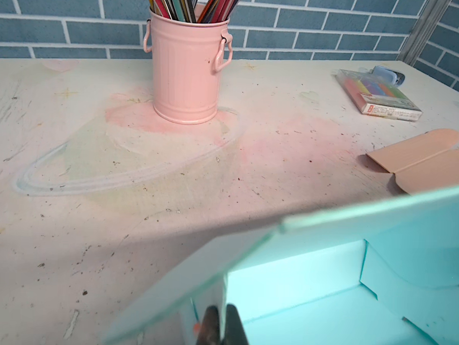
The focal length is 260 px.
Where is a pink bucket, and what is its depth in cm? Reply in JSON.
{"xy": [187, 46], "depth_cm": 28.8}
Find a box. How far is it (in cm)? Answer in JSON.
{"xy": [342, 283], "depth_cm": 21.6}
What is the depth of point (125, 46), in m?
0.497
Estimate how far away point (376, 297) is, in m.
0.213
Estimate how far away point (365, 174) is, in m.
0.322
